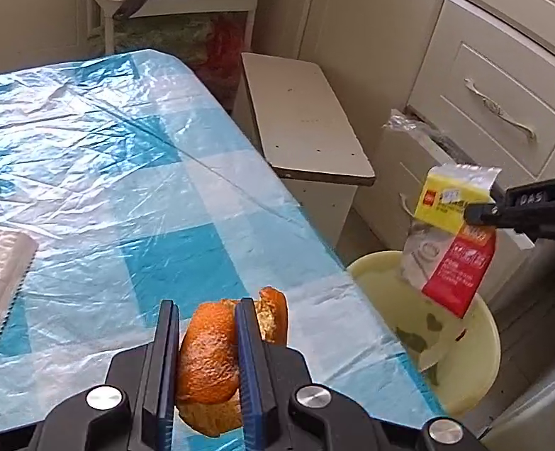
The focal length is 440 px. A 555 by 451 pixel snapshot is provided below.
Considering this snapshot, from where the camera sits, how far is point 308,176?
1.993 feet

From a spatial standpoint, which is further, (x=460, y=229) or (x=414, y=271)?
(x=414, y=271)

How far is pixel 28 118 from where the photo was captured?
281 millimetres

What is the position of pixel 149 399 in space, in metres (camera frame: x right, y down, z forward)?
(-0.023, 0.033, 0.075)

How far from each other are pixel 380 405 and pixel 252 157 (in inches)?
7.31

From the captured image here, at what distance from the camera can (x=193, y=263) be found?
0.230m

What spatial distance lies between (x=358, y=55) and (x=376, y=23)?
8.2cm

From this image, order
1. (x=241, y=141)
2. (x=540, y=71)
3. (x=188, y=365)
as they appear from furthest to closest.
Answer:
(x=540, y=71) > (x=241, y=141) > (x=188, y=365)

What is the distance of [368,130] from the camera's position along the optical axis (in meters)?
0.828

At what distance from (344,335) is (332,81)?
0.751 metres

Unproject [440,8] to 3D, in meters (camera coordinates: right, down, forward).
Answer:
(0.274, -0.336, 0.603)

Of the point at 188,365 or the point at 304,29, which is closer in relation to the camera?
the point at 188,365

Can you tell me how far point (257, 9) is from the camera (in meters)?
1.020

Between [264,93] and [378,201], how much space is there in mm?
282

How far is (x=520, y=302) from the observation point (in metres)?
0.902

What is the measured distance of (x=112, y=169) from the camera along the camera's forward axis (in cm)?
26.5

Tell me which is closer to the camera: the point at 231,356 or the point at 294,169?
the point at 231,356

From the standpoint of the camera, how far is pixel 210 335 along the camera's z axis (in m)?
0.108

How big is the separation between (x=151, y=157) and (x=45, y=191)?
2.96 inches

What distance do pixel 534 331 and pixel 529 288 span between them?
112mm

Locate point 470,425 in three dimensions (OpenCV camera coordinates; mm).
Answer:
(356, 352, 667)

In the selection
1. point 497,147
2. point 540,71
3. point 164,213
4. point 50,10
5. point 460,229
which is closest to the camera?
point 164,213

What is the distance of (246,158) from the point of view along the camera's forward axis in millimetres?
300
